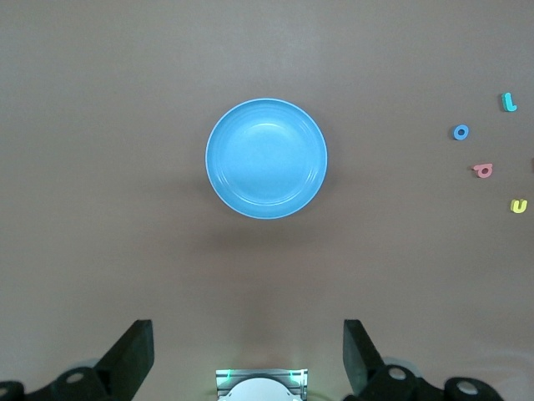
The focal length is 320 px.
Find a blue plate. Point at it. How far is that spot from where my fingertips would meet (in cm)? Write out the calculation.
Where the fingertips would meet: at (249, 326), depth ≈ 16.4 cm
Blue plate: at (267, 158), depth ≈ 54.0 cm
Ahead = object depth - fingertip depth = 54.0 - 16.4 = 37.6 cm
Right of the fingertips ≈ 0.7 cm
Down from the fingertips ≈ -13.8 cm
Total distance = √(ahead² + right² + down²) = √(37.6² + 0.7² + (-13.8)²) = 40.1 cm
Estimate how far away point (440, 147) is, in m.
0.55
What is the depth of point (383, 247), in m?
0.60
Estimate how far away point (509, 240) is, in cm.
60.1
